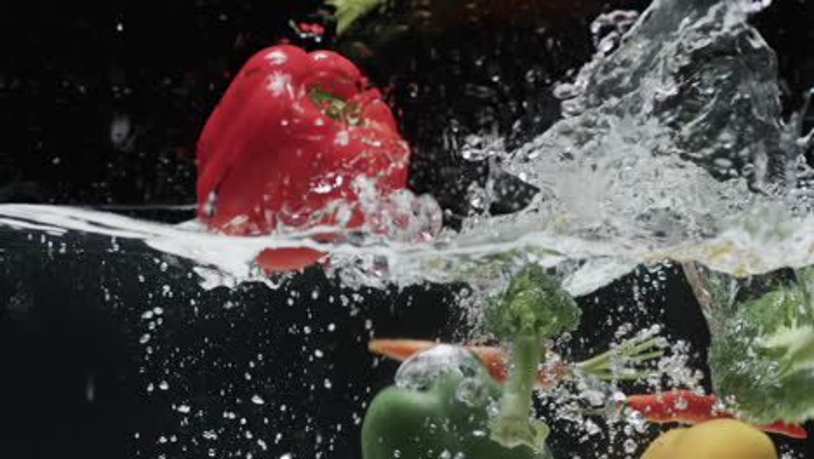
How broad is the falling vegetable at (x=296, y=150), in inches? A rough figure will do. Return JSON. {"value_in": 4}
Check whether the width of the green vegetable at (x=527, y=345) is under 0.9 inches. Return JSON. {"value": false}
What's the camera depth reading for the falling vegetable at (x=296, y=150), in inches? A rough figure will do. Return JSON. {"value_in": 21}
